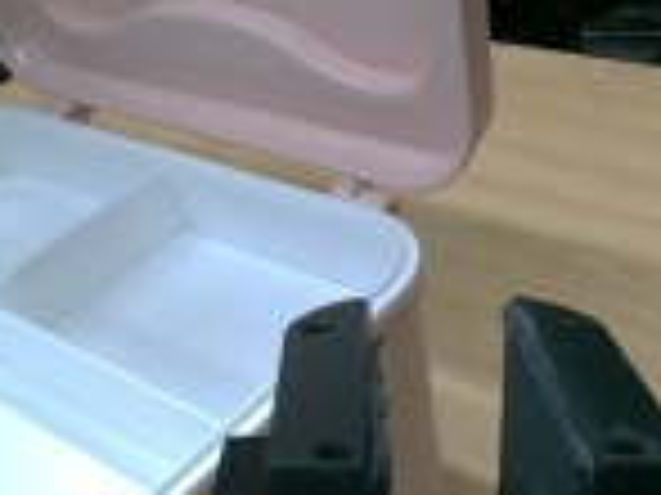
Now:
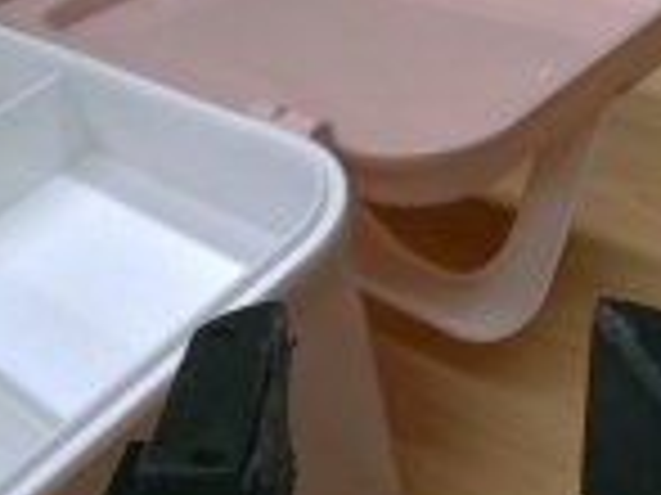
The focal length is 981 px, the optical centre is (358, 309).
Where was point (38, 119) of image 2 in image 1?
[145, 205]
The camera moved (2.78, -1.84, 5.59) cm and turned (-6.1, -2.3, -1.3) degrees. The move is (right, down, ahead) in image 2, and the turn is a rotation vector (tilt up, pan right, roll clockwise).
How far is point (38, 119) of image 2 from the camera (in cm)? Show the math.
Match in image 1: (145, 205)
Lens distortion: small
Corrected for the turn = (145, 205) rotated by (6.1, 2.3, 1.3) degrees = (186, 95)
Shift in x = 186 − 38 = 148 px
Pixels from centre = 186 − 358 = -172 px
Depth = (focal length × move right − pixels from centre × move ahead) / shift = (981 × 2.78 − (-172) × 5.59) / 148 = (2727.18 − (-961.48)) / 148 = 3688.66 / 148 = 24.9 cm
